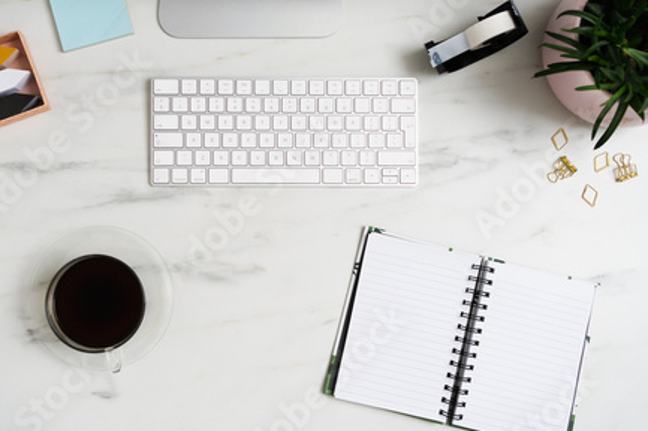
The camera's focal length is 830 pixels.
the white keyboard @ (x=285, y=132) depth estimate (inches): 33.9
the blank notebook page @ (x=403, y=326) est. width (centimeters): 11.0
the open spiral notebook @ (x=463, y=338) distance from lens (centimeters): 85.9
